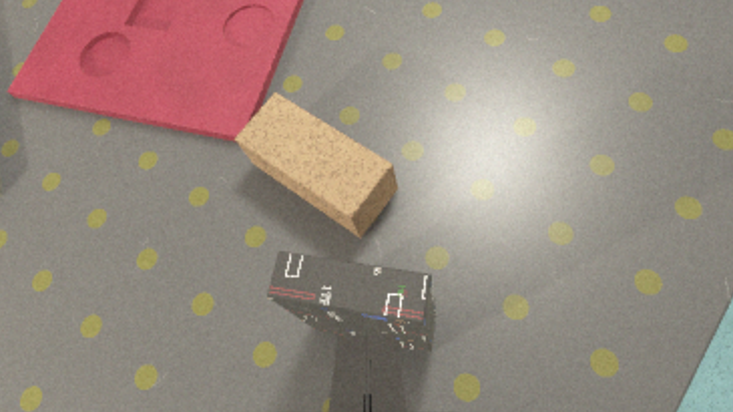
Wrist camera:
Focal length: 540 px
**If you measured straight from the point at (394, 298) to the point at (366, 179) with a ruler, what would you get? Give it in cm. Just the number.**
10.8

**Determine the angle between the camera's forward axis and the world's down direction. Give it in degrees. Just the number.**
23

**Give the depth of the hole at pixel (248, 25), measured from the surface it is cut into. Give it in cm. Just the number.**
0.3

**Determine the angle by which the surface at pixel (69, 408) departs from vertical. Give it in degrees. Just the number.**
90

